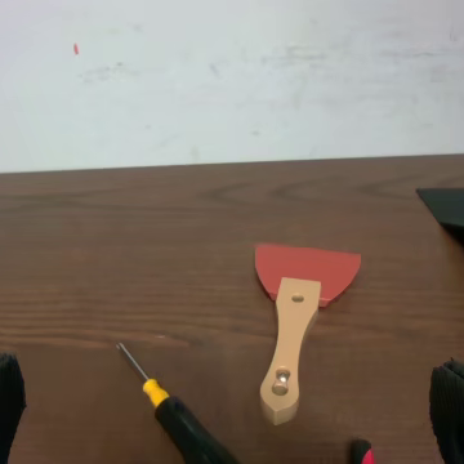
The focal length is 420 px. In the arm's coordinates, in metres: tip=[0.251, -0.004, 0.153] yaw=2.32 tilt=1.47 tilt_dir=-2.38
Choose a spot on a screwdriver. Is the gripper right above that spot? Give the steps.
Screwdriver: at (170, 414)
Where the gripper would land: below the picture
Gap right in the picture ≈ -0.043 m
Gap up in the picture ≈ 0.096 m
Picture right, in the arm's axes = (cos(yaw), sin(yaw)) = (cos(2.32), sin(2.32)) = (-0.681, 0.732)
Picture up, in the arm's axes = (-sin(yaw), cos(yaw)) = (-0.732, -0.681)
Move = gap right × picture right + gap up × picture up = -0.043 × (-0.681, 0.732) + 0.096 × (-0.732, -0.681) = (-0.041, -0.097) m
Goal = tip + move = (0.251, -0.004) + (-0.041, -0.097) = (0.210, -0.101) m
Distance to move = √((-0.041)² + (-0.097)²) = 0.105 m
Lined up (within 0.02 m)? 0.105 ≥ 0.02, so no
